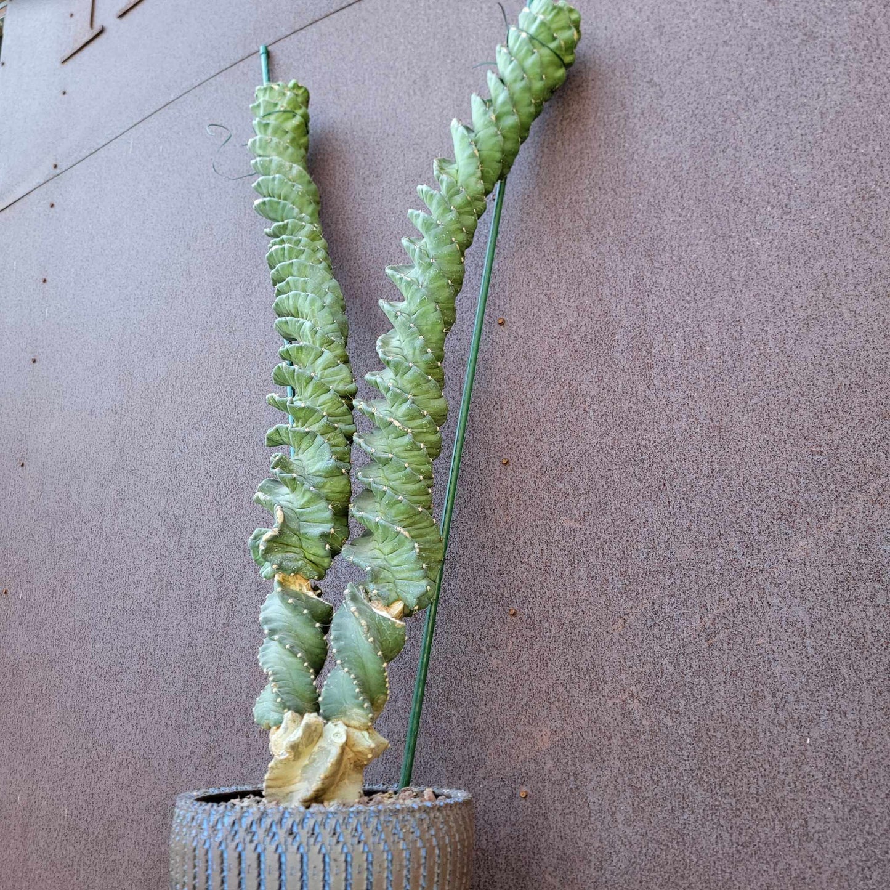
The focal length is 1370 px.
The actual distance between the pot rim seen at x=270, y=806 and the yellowed cactus base seen at x=319, y=760 is close to 0.07 m.
The distance between the lens and the pot rim is 1.06 m.
Between the yellowed cactus base and the spot at x=785, y=186, the nearer to the camera turns out to be the yellowed cactus base.
Seen from the camera, the spot at x=102, y=656 lies at a depth of 1.69 m.
The green support stake seen at x=449, y=494 appears at a camera distance of 1.35 m.
The estimated distance from the spot at x=102, y=656 to the green support stake seen at x=449, y=494 is 0.58 m.
With the spot at x=725, y=706 set to zero depth, the spot at x=408, y=31 sits at 0.46 m.
